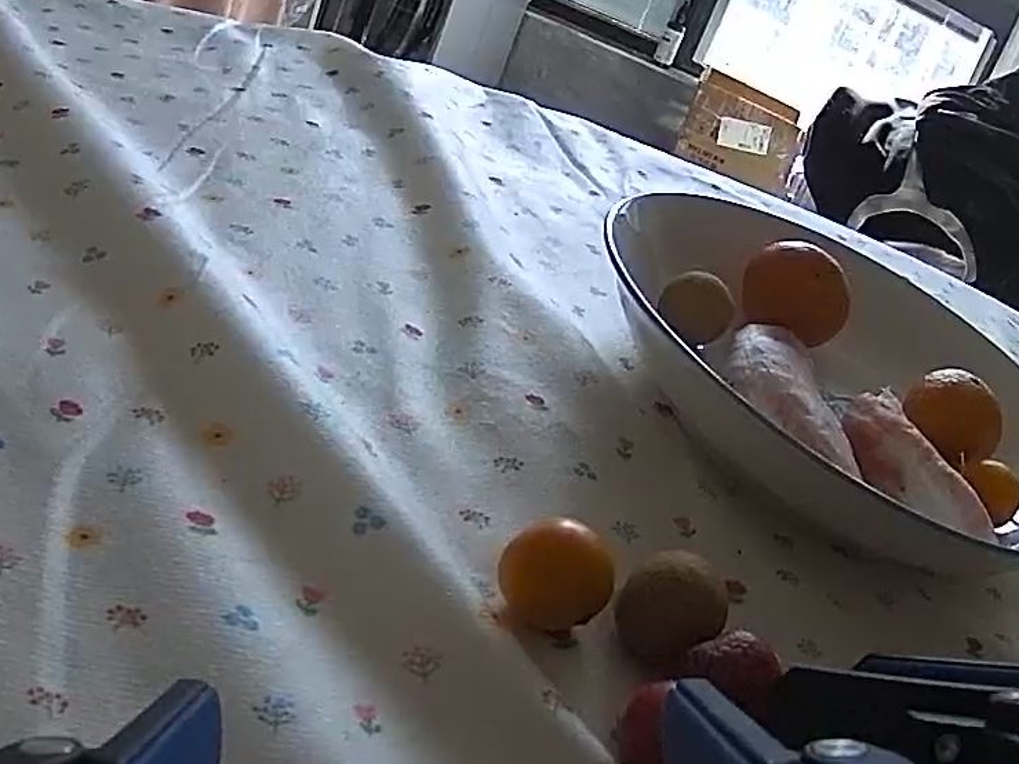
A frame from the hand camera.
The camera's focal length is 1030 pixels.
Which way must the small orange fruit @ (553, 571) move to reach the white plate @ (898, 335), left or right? Right.
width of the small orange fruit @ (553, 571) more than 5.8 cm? No.
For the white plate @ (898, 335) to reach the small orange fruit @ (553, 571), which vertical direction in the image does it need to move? Down.
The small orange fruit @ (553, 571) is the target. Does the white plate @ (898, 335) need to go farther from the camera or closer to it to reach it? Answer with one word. Closer.
